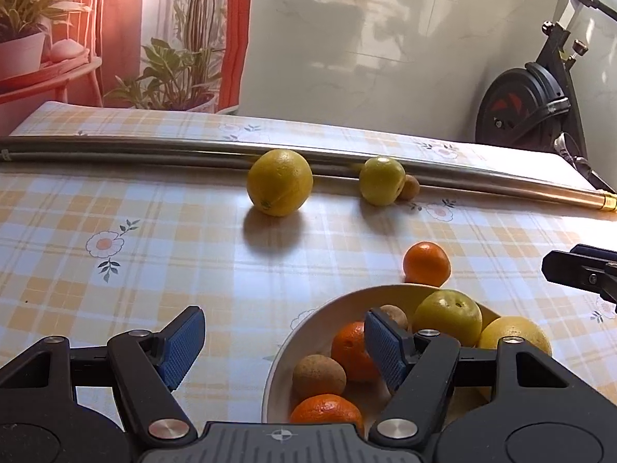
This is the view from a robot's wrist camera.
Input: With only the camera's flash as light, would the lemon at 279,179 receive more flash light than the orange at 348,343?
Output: no
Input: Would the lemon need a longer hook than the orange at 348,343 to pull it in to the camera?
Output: yes
